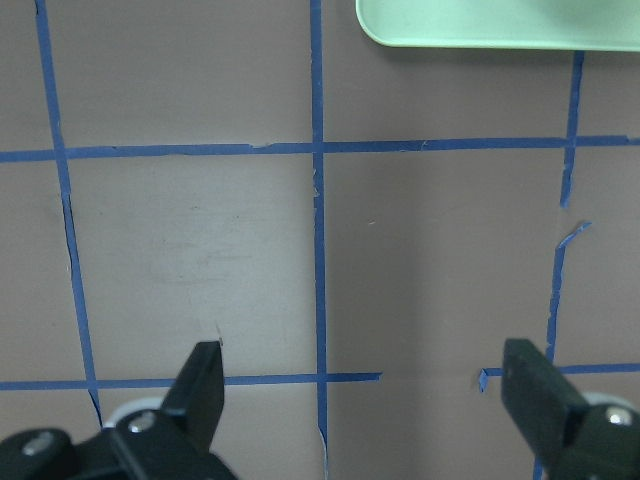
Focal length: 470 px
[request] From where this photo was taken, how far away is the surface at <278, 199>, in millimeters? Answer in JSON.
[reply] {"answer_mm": 445}
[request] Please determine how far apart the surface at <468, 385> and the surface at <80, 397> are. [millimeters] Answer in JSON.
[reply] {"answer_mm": 408}
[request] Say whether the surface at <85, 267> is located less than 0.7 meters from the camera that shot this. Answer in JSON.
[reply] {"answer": true}
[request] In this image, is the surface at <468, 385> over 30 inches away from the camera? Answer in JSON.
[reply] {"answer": false}
